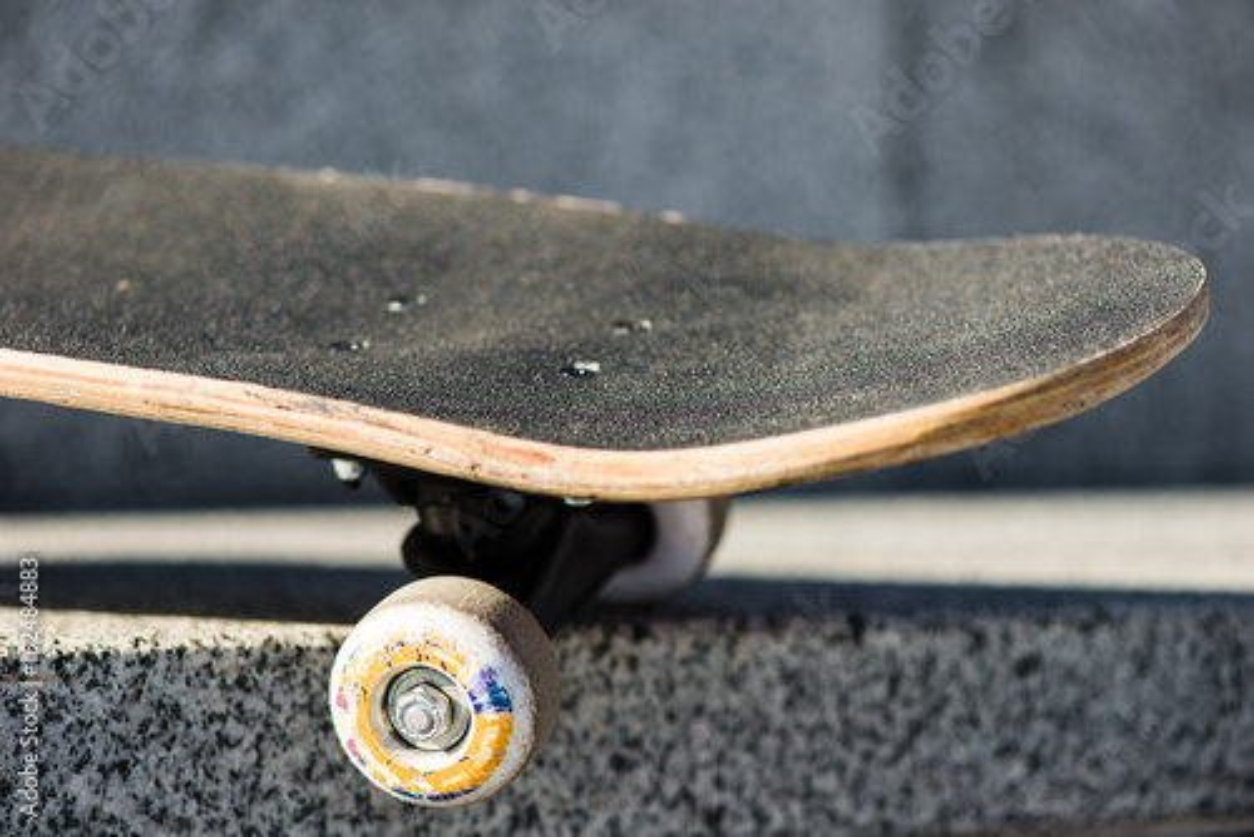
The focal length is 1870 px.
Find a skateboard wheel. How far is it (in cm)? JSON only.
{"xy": [445, 692], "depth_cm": 44.5}
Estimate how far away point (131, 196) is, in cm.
64.1
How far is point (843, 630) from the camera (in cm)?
57.3
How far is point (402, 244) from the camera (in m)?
0.613
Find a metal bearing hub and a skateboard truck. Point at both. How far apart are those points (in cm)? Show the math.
Metal bearing hub: pixel (427, 710), depth ≈ 44.4 cm
Skateboard truck: pixel (490, 625), depth ≈ 44.4 cm
Difference across the image ≈ 2.5 cm
Depth difference = 44.4 - 44.4 = 0.0 cm
Distance = sqrt(difference across the image^2 + depth difference^2) = sqrt(2.5^2 + 0.0^2) = 2.5 cm
